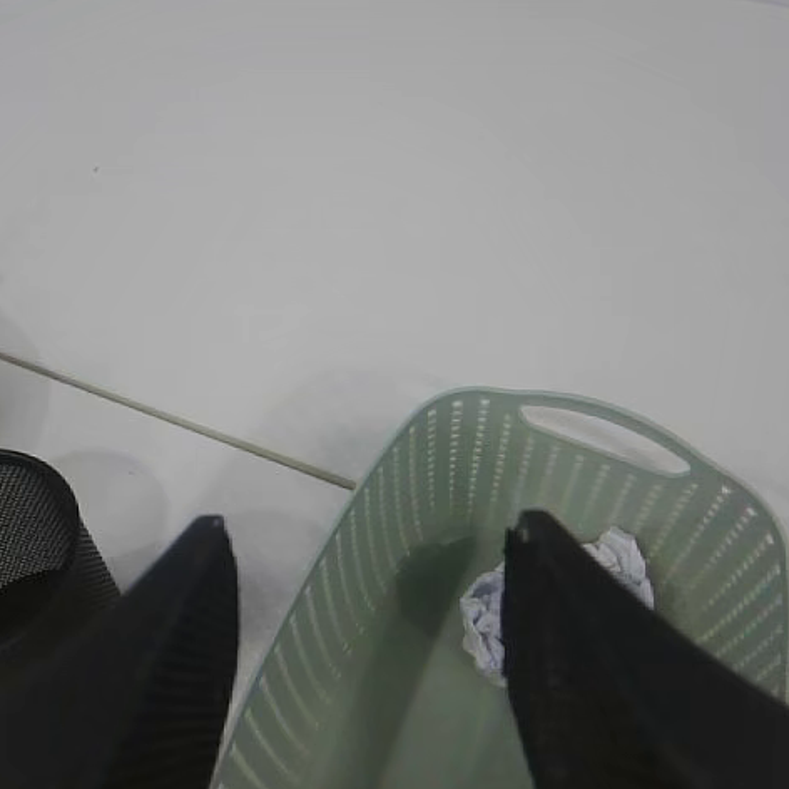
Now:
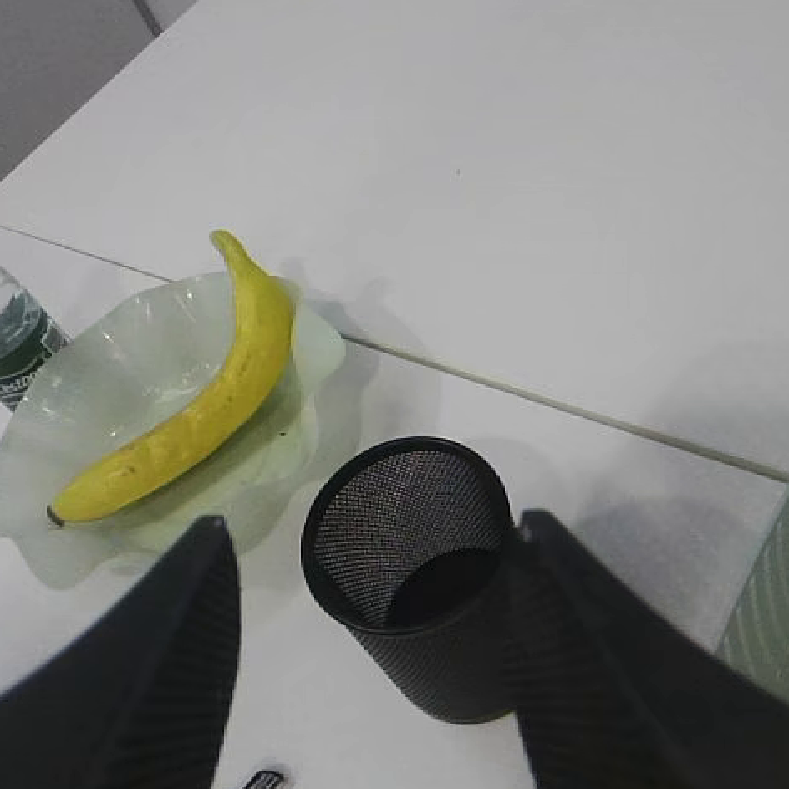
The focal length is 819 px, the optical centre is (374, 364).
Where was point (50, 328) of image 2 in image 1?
out of view
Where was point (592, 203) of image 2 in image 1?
[226, 220]
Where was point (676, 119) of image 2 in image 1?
[310, 152]
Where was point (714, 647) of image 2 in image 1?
[264, 657]
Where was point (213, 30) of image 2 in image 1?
out of view
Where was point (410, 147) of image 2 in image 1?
[44, 136]
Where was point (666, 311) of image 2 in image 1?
[282, 332]
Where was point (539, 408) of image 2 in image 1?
[151, 421]
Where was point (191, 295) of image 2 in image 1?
out of view
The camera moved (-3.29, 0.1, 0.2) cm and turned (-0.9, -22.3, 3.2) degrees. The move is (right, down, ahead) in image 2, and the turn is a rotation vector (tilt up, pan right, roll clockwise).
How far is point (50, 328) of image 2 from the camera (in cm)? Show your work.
Match in image 1: out of view, so can't triangulate
Depth ~ 54.9 cm
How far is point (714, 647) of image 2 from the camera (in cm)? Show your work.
Match in image 1: (264, 657)
Lens distortion: small
Corrected for the turn = (264, 657) rotated by (0.9, 22.3, -3.2) degrees = (605, 647)
Shift in x = 605 - 714 = -109 px
Pixels from centre = 605 - 374 = 231 px
Depth = (focal length * move right - pixels from centre * move ahead) / shift = (819 * (-3.29) - 231 * 0.2) / (-109) = (-2694.51 - 46.2) / (-109) = -2740.71 / (-109) = 25.1 cm
